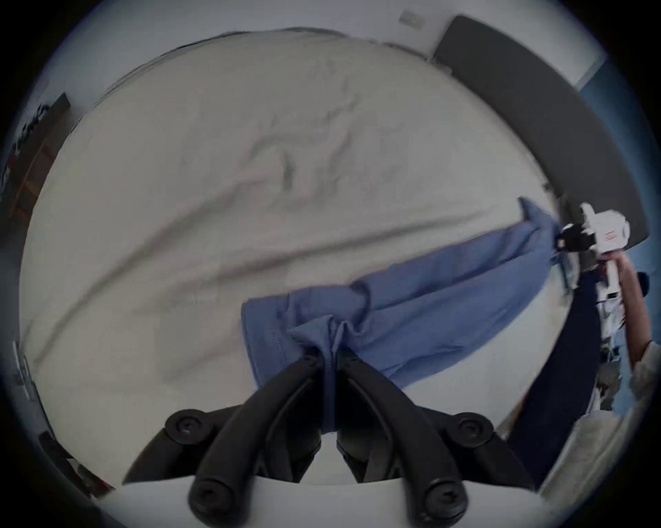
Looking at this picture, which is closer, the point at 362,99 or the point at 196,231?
the point at 196,231

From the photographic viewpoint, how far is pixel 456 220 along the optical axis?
225 millimetres

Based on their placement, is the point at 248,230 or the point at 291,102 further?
the point at 291,102

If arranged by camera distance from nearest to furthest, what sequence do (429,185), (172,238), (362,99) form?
(172,238) → (429,185) → (362,99)

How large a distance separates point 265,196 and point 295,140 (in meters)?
0.095

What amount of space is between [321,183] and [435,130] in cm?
28.5

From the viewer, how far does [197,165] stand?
18.0cm

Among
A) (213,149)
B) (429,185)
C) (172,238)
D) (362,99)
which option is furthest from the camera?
(362,99)

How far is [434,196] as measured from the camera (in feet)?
0.735

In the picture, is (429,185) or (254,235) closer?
(254,235)

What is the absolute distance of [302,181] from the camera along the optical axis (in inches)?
7.66

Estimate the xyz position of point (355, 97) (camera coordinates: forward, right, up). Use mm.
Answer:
(275, 46, 311)

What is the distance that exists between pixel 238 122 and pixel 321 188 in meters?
0.172

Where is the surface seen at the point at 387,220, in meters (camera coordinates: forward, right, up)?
(0.200, 0.061, 0.047)

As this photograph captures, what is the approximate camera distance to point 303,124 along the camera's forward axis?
22.5 cm

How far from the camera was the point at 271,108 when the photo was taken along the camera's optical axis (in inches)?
9.02

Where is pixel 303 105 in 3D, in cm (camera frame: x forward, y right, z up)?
(24.2, -4.4, 25.2)

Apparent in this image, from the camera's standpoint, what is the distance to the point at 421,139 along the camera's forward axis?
0.264 meters

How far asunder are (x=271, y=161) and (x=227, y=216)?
0.267 feet

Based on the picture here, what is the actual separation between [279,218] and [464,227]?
0.782ft

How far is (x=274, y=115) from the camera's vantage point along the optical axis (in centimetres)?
22.4

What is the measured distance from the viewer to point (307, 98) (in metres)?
0.251

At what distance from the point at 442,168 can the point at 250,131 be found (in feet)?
0.934
